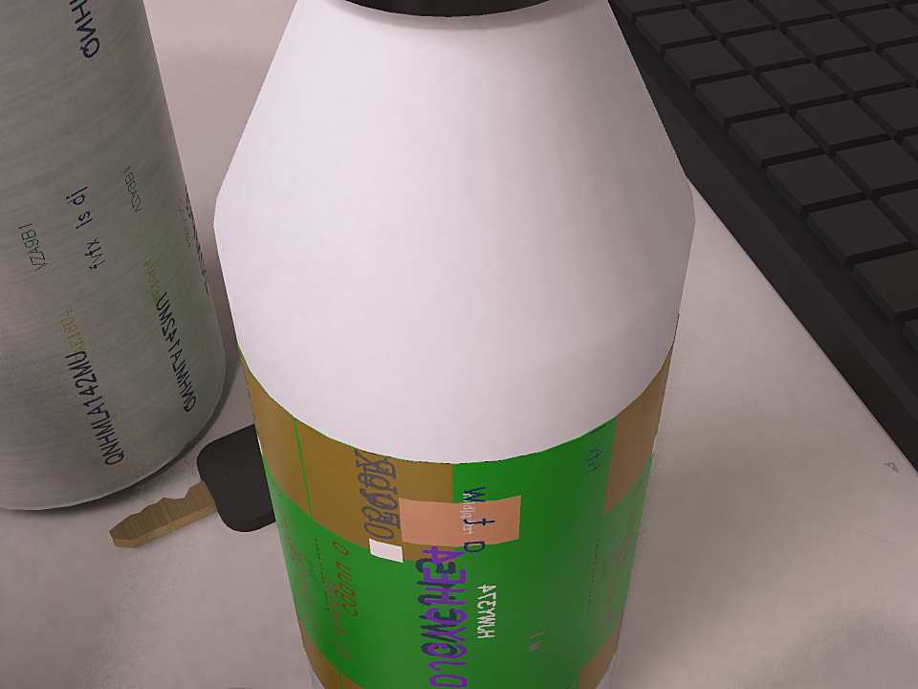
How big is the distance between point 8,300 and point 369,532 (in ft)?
0.271

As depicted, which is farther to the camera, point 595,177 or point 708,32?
point 708,32

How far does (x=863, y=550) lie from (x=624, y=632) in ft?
0.165

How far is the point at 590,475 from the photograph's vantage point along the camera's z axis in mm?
124

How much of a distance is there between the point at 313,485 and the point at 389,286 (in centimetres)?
3.4

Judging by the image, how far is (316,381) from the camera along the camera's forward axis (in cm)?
11.2

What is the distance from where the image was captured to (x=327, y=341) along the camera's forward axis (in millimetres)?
107

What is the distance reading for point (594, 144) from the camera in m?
0.103

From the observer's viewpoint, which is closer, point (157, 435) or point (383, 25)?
point (383, 25)

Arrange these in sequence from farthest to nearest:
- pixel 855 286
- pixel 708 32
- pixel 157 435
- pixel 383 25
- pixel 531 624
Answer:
pixel 708 32, pixel 855 286, pixel 157 435, pixel 531 624, pixel 383 25

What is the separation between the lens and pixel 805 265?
9.61 inches

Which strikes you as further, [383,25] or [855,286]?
[855,286]

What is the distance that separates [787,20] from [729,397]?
0.444 ft

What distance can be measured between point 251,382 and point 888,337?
0.153 metres

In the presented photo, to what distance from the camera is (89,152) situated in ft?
0.552

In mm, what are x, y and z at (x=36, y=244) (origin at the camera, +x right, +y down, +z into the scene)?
(-66, -16, 170)

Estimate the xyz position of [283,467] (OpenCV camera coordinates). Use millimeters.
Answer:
(-21, 15, 131)

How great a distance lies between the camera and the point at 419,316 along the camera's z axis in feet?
0.339

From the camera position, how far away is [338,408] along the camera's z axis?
0.372ft

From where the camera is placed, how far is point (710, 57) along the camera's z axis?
300 millimetres

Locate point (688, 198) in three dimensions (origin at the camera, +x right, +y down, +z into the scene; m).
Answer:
(0.025, -0.016, 0.120)

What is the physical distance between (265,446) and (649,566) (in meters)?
0.097

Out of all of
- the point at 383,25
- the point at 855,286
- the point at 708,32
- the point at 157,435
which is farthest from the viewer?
the point at 708,32
